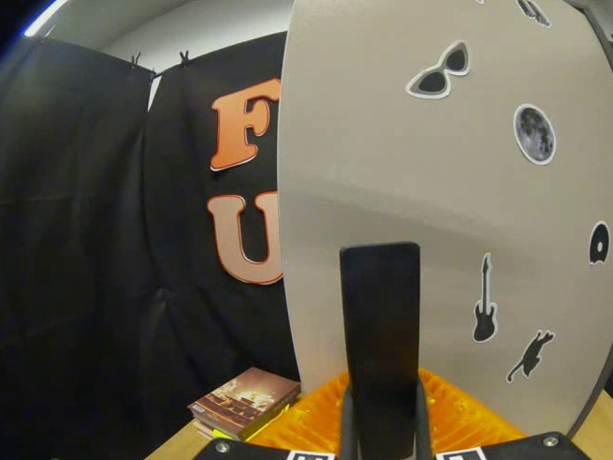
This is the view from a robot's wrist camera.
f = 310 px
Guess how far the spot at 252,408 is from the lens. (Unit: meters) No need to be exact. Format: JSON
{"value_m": 0.54}
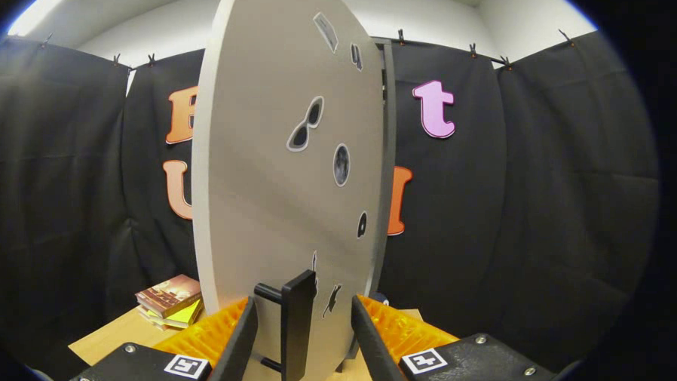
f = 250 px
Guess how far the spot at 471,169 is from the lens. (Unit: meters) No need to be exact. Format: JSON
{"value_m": 0.88}
